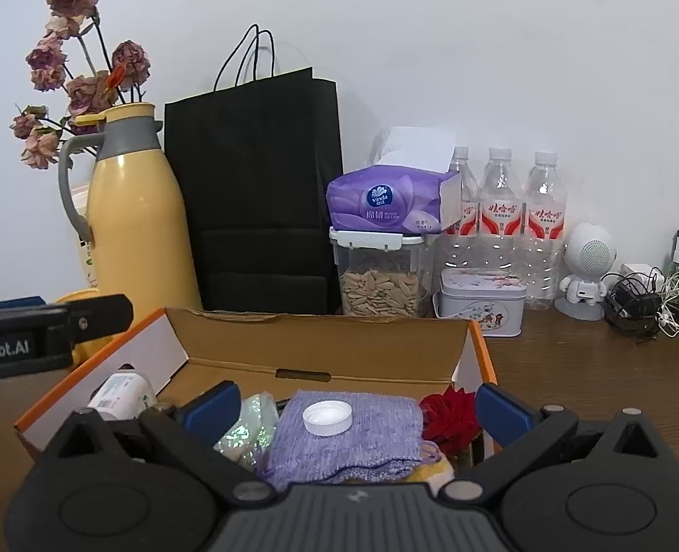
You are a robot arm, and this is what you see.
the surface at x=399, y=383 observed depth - 0.338m
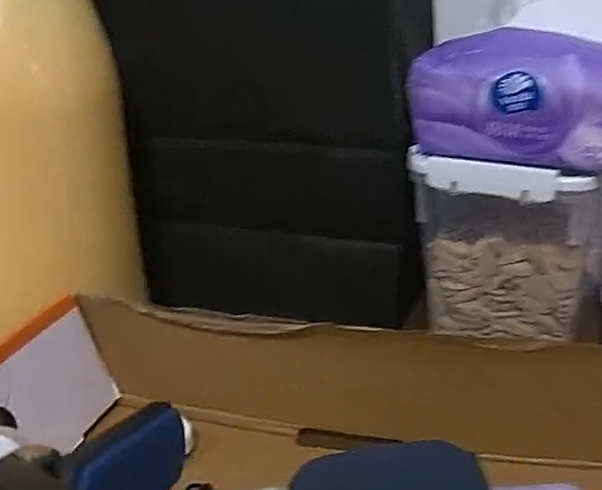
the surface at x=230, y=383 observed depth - 0.370m
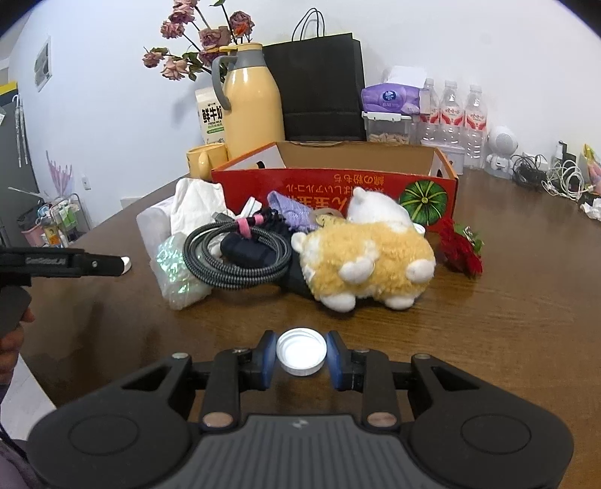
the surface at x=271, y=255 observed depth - 0.251m
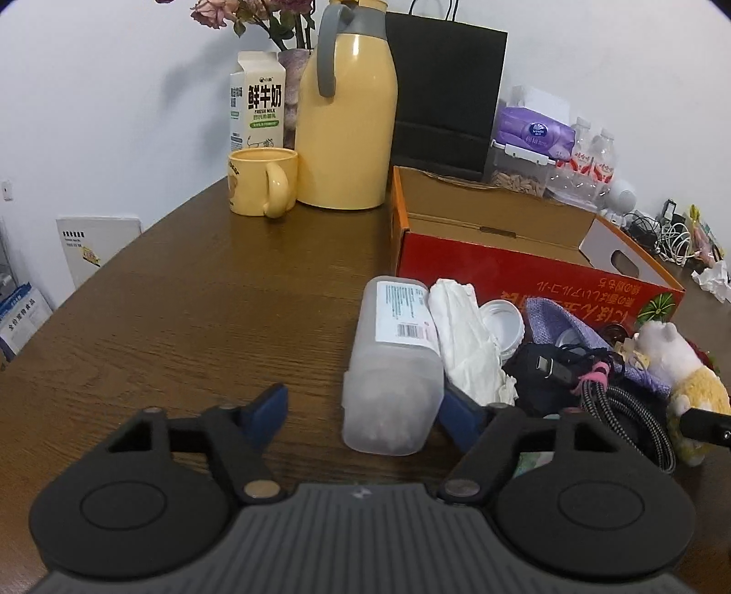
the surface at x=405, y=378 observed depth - 0.145m
